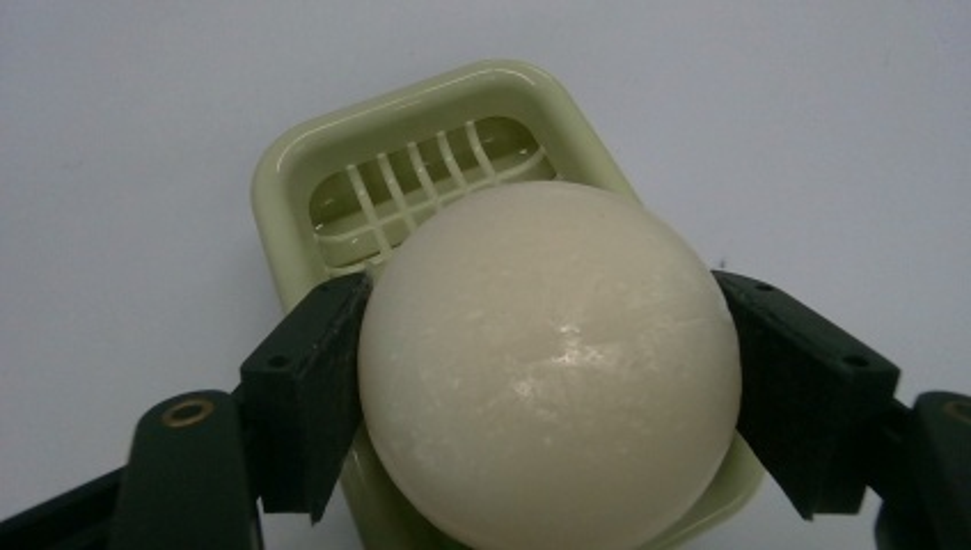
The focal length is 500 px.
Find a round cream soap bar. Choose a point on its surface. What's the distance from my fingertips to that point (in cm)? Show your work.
Where the fingertips would meet: pixel (528, 308), depth ≈ 11.4 cm
Round cream soap bar: pixel (550, 374), depth ≈ 7.0 cm
Ahead = object depth - fingertip depth = 7.0 - 11.4 = -4.4 cm
Right of the fingertips ≈ 0.0 cm
Down from the fingertips ≈ 0.7 cm
Distance = √(ahead² + right² + down²) = √((-4.4)² + 0.0² + 0.7²) = 4.5 cm
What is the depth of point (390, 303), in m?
0.080
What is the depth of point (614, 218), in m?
0.082
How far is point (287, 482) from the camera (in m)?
0.070
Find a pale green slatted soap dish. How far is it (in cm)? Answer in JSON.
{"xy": [479, 129], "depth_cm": 14.1}
